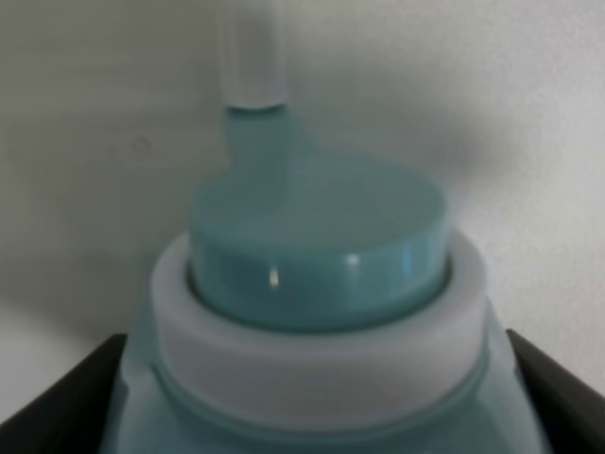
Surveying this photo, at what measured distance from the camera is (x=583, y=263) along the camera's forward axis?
131 millimetres

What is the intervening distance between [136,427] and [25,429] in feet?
0.10

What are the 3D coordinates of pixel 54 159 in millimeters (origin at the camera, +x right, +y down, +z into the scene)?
(-50, -14, 115)

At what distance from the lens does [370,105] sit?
11.4 cm

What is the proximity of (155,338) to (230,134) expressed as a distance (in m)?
0.05

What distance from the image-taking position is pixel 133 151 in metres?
0.12

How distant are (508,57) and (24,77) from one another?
0.299 feet

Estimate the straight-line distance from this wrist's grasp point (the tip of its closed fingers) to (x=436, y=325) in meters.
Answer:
0.03

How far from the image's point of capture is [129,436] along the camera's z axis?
10.5 cm

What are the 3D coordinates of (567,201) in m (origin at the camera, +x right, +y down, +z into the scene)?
(0.056, -0.006, 0.125)

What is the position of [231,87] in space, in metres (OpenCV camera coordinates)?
(-0.014, -0.027, 0.111)

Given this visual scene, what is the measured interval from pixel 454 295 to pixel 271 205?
0.153 feet

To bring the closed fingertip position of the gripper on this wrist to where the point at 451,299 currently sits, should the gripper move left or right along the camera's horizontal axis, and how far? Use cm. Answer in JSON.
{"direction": "right", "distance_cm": 3.1}

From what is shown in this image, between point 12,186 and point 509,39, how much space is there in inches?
3.99

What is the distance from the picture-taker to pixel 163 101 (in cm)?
11.2

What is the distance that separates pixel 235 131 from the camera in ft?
0.38

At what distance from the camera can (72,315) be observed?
130 millimetres

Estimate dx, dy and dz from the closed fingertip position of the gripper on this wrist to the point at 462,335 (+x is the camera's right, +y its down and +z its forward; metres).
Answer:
(0.033, -0.006, 0.009)

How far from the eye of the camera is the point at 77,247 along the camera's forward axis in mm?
123

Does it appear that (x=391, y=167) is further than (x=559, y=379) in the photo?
Yes

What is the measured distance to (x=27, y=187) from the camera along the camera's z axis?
4.62 inches

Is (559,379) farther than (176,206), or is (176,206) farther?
(176,206)

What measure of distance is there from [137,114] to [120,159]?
0.033 ft
